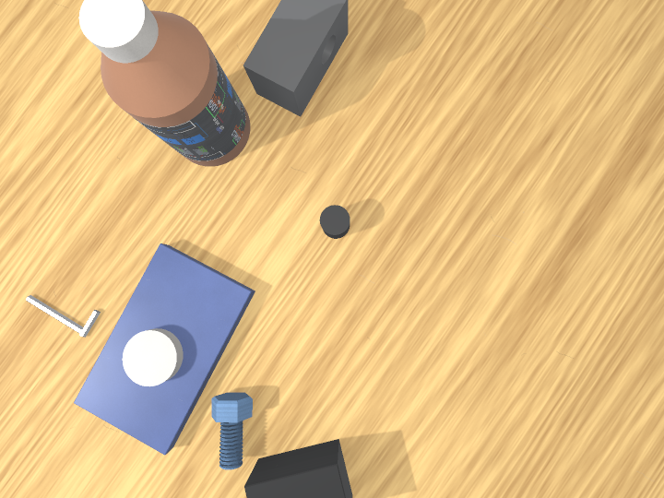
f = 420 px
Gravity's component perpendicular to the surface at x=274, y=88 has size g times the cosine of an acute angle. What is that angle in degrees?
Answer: 90 deg
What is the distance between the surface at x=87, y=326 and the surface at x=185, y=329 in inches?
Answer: 3.1in
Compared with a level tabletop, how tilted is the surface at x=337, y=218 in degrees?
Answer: 0 deg
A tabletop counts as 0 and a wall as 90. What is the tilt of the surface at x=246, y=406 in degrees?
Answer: 60 deg
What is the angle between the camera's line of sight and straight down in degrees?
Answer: 5 deg
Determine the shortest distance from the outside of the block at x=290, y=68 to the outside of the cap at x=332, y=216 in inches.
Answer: 3.0in
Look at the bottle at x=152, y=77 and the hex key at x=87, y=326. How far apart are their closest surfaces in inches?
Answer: 5.2in
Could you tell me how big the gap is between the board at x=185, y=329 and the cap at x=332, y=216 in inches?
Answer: 2.6in
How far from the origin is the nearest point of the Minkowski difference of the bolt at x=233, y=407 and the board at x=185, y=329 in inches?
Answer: 0.4in
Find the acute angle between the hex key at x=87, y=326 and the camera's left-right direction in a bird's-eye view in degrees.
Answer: 30 deg
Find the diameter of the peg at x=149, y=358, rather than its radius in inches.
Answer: 1.5in
